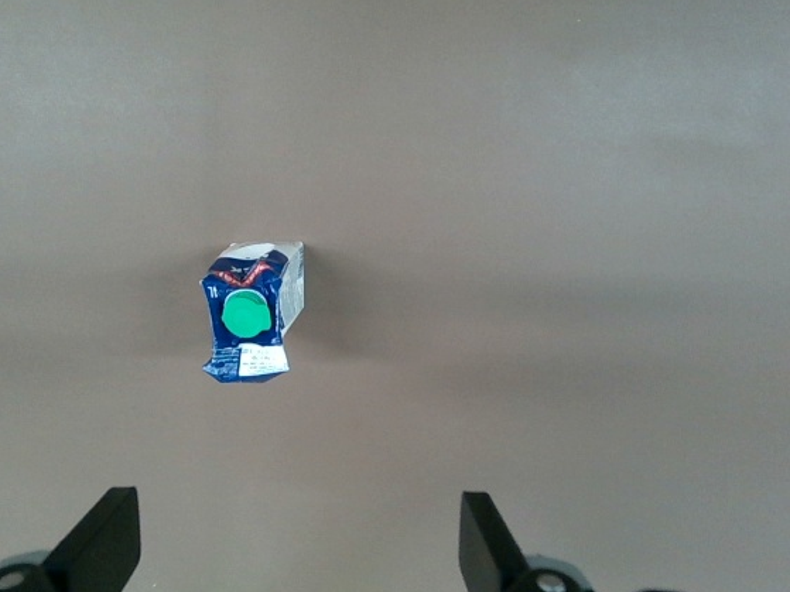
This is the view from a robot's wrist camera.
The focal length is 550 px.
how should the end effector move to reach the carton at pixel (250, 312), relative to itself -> 0.050 m left, 0.029 m up, 0.222 m forward
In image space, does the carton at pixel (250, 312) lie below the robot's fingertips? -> no
